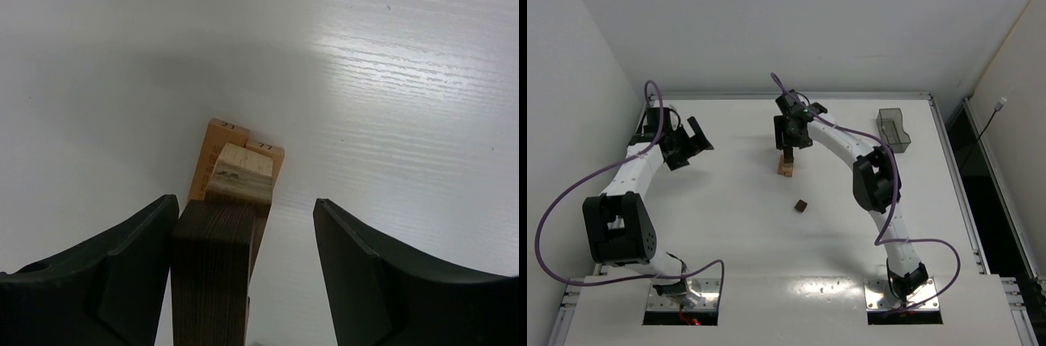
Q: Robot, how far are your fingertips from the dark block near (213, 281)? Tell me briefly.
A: 0.036 m, roughly.
